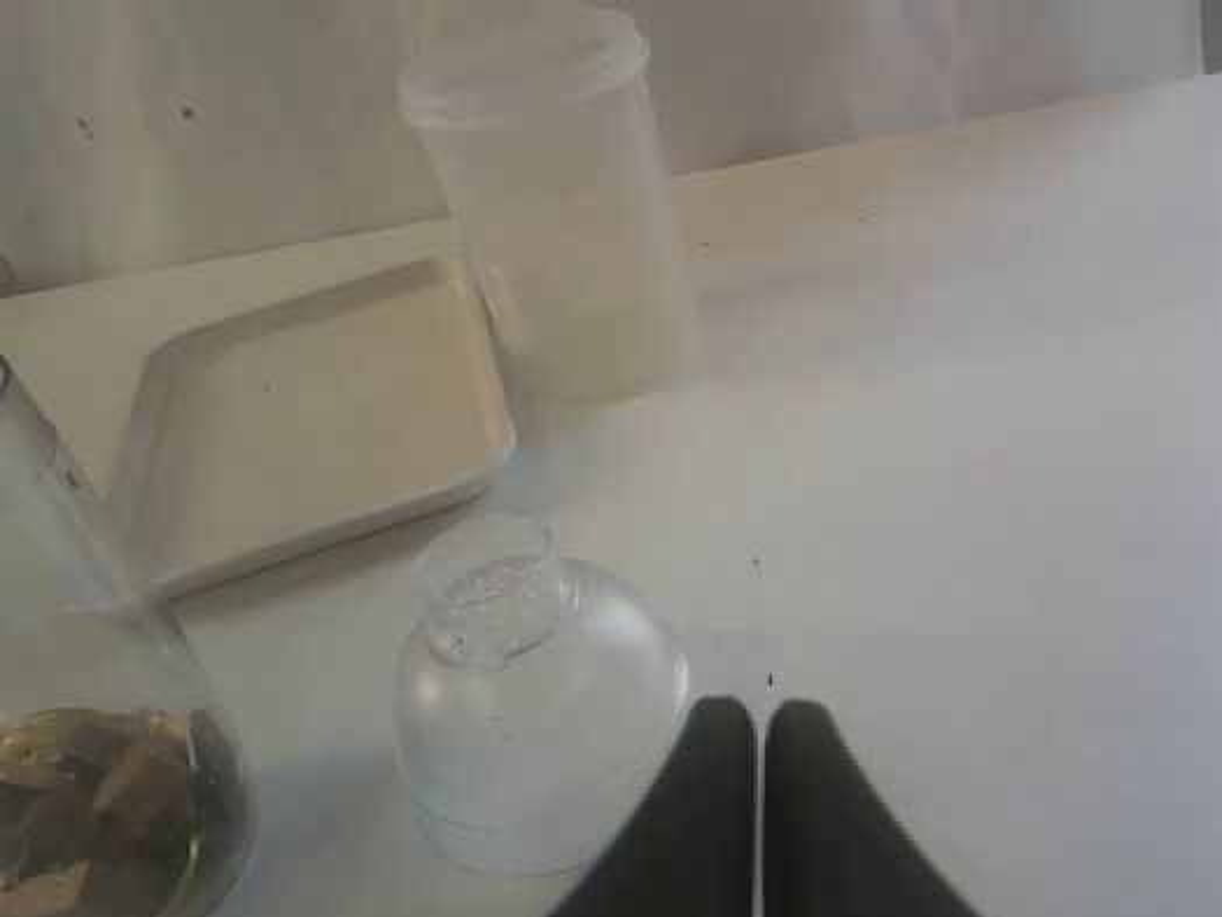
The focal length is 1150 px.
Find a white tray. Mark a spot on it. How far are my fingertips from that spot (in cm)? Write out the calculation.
Where the fingertips would meet: at (758, 832), depth ≈ 12.0 cm
White tray: at (297, 425), depth ≈ 54.5 cm
Forward = object depth − fingertip depth = 54.5 − 12.0 = 42.5 cm
Right of the fingertips ≈ -21.2 cm
Down from the fingertips ≈ -7.3 cm
Total distance = √(forward² + right² + down²) = √(42.5² + (-21.2)² + (-7.3)²) = 48.1 cm
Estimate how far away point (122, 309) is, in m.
0.711
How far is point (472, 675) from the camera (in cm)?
30.1
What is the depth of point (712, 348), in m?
0.533
